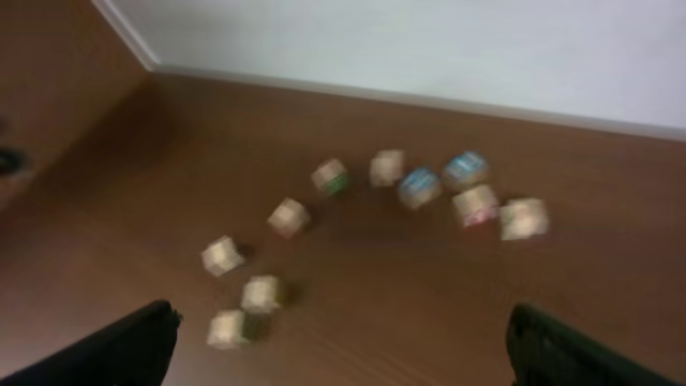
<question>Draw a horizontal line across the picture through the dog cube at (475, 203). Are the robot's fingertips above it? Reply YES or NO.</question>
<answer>NO</answer>
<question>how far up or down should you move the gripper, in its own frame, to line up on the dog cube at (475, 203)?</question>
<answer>down 11.0 cm</answer>
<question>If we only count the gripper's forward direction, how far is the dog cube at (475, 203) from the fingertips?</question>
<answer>about 29.5 cm</answer>
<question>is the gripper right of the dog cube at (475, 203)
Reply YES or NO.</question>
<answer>NO</answer>
